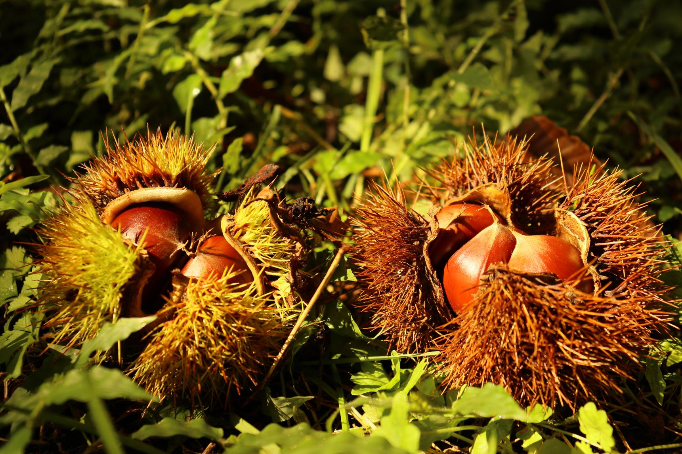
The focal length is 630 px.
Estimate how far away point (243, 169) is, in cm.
24.8
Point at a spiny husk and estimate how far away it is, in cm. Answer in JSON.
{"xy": [546, 339], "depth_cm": 16.0}
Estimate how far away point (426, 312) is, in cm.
18.6
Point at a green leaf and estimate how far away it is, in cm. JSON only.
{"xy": [91, 386], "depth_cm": 13.7}
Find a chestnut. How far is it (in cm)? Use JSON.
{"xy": [457, 229], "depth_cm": 19.1}
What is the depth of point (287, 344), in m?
0.186
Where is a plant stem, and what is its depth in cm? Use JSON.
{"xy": [305, 314], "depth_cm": 18.6}
